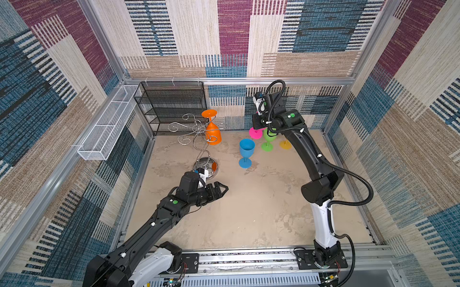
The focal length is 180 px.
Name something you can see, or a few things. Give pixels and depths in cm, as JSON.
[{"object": "orange plastic wine glass", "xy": [213, 135], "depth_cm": 93.6}, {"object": "aluminium front rail frame", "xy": [220, 268], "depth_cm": 73.5}, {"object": "white wire mesh basket", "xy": [100, 143], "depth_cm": 71.8}, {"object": "black wire shelf rack", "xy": [169, 108], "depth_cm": 112.2}, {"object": "chrome wire wine glass rack", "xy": [199, 130], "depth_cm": 79.7}]
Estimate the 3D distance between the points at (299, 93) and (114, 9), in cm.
96.6
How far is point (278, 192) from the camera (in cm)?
95.6
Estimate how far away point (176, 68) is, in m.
0.928
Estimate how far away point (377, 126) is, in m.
0.839
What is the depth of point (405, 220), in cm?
71.0
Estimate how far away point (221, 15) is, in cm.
75.0
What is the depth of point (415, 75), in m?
0.660
